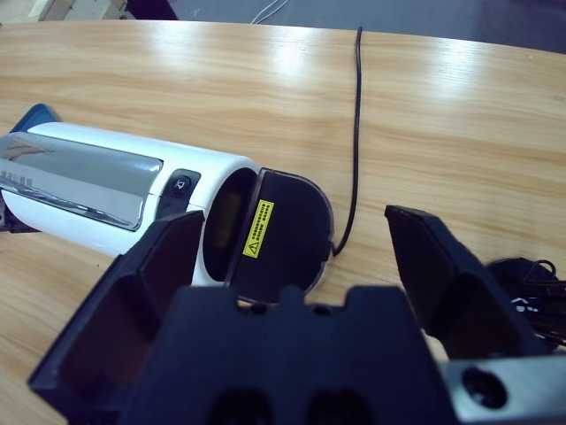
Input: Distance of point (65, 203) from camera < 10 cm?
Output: nope
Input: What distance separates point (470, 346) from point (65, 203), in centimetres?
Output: ~24.1 cm
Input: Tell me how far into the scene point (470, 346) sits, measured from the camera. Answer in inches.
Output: Approximately 2.9 in.
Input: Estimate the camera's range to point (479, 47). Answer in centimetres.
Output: 37.0 cm.
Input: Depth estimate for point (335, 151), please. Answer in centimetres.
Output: I'd say 38.3 cm.
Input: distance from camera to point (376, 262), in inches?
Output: Point (376, 262) sits about 13.5 in away.
